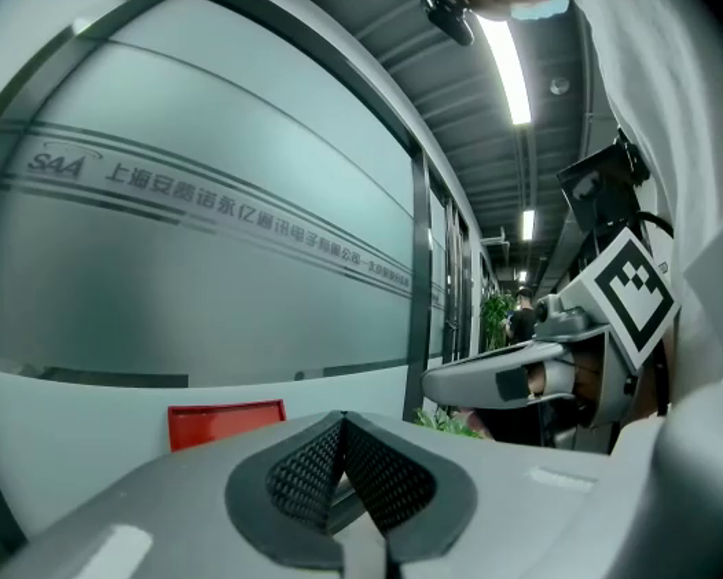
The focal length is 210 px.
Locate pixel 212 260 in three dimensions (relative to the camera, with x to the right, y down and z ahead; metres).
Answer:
(-0.427, -0.092, 0.511)

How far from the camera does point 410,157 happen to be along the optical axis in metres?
1.74

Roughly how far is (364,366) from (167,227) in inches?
39.70

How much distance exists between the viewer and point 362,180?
111.8 centimetres

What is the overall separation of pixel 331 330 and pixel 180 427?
2.126 feet

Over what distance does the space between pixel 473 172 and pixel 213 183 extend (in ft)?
12.82

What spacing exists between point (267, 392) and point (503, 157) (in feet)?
13.26

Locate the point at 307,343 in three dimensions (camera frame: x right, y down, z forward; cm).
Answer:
(-20.9, 20.7, 76.2)

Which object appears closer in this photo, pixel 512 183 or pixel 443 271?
pixel 443 271

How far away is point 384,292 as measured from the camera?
1.22m

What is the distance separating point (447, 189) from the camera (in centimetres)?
234.8

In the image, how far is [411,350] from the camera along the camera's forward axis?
4.659 feet

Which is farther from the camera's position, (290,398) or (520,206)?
(520,206)

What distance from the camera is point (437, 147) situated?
8.061ft

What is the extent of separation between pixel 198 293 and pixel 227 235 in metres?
0.20

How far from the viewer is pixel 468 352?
2784mm

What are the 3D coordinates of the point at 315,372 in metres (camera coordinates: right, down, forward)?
(-0.184, 0.334, 0.780)

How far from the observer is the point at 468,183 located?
3.43 metres

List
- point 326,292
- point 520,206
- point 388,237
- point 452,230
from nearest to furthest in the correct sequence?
1. point 326,292
2. point 388,237
3. point 452,230
4. point 520,206

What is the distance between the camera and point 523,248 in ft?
16.41

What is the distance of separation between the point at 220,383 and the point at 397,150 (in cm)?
191.4

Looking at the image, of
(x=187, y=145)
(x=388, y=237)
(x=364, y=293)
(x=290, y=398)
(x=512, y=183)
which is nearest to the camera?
(x=187, y=145)

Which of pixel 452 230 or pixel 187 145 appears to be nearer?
pixel 187 145
